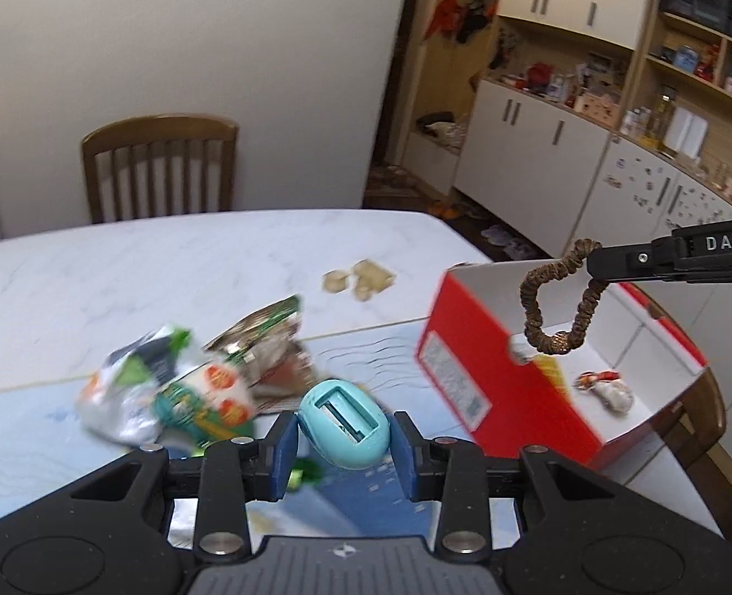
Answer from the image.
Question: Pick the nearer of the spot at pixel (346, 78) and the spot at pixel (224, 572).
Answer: spot at pixel (224, 572)

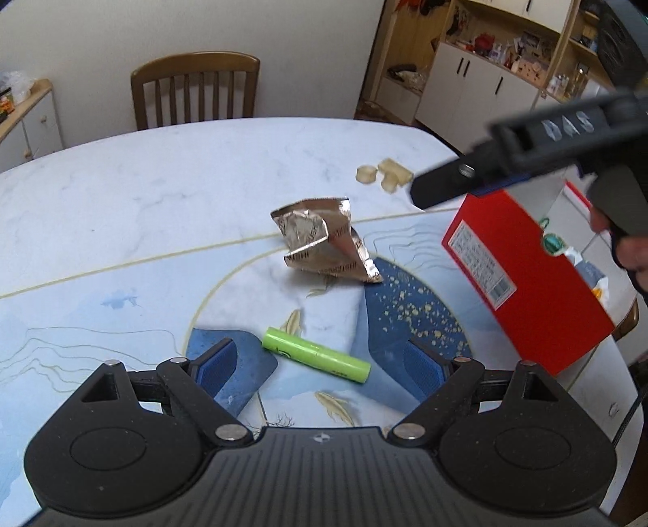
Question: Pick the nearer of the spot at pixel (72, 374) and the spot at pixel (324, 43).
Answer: spot at pixel (72, 374)

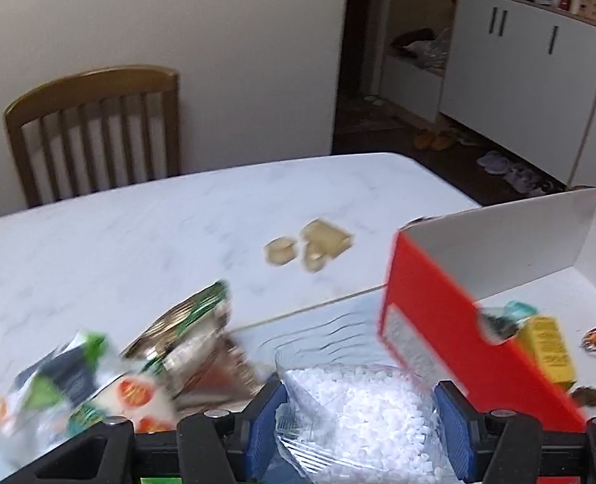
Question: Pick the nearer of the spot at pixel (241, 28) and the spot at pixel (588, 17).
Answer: spot at pixel (241, 28)

